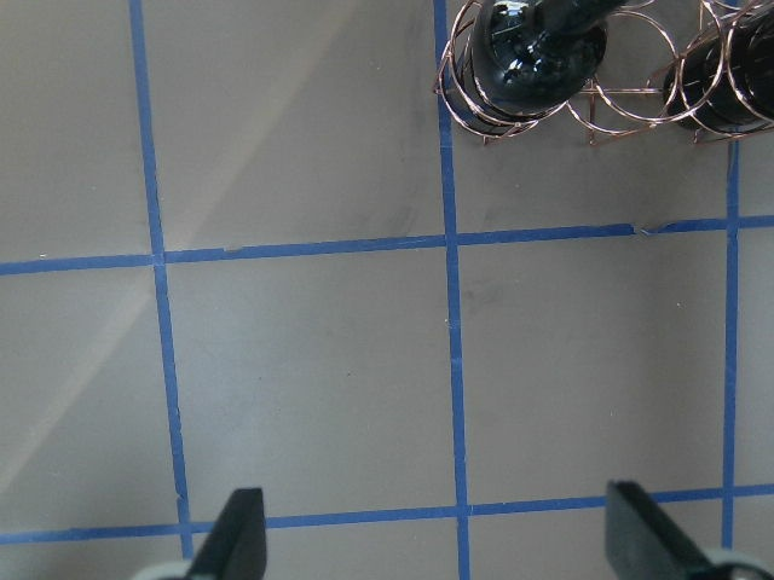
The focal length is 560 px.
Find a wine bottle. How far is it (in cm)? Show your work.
Location: (536, 48)
Endpoints: (471, 58), (601, 58)
Size in the image = 601 - 471 = 130 px
Physical size: about 6.8 cm
Depth = focal length * physical size / size in the image = 560 * 6.8 / 130 = 29.3 cm
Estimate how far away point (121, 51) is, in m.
0.445
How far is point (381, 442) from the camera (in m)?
0.486
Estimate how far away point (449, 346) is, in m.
0.477
